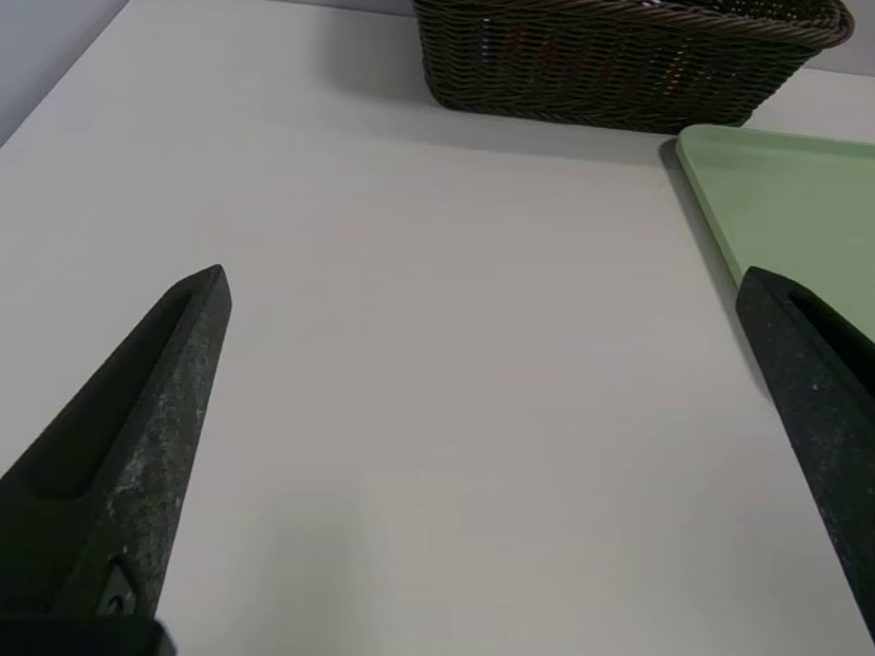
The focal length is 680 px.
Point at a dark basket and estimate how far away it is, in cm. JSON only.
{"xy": [619, 55], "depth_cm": 43.7}
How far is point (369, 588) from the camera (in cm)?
24.0
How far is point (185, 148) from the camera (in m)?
0.420
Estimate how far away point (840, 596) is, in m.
0.256
